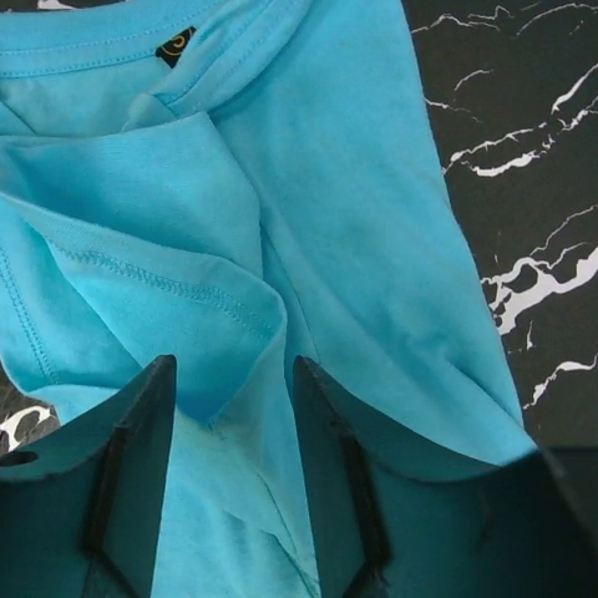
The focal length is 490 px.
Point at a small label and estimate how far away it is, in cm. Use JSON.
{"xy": [173, 49], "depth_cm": 18.4}
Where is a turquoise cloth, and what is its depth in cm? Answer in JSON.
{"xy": [234, 211], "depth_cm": 16.1}
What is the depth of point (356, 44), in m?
0.184
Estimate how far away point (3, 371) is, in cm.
19.5
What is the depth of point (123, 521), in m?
0.083
